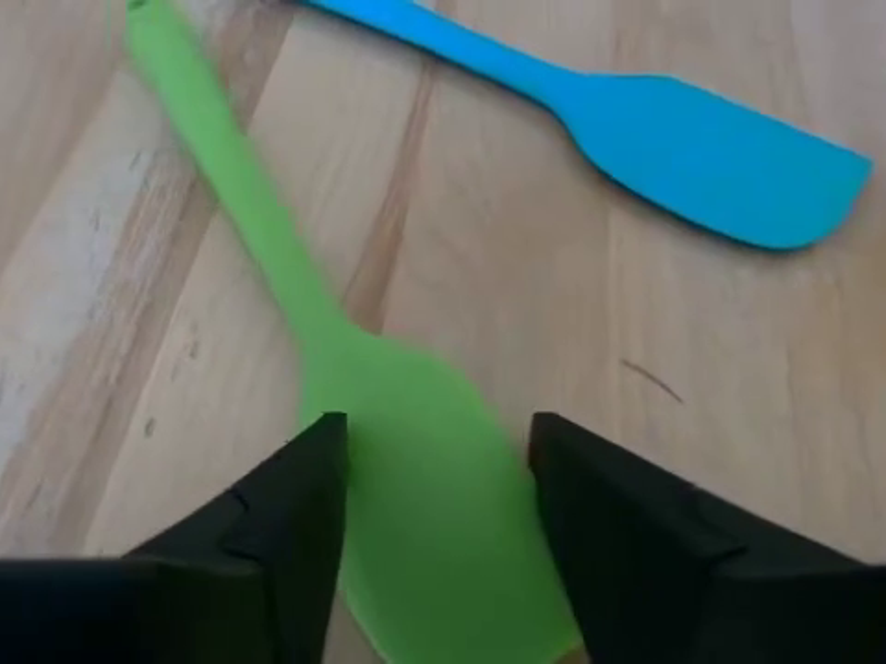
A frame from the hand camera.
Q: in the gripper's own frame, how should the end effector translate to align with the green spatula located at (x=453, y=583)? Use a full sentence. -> The lateral and vertical move bringing the gripper in line with the green spatula located at (x=453, y=583) is 0.2 cm right and 2.0 cm down.
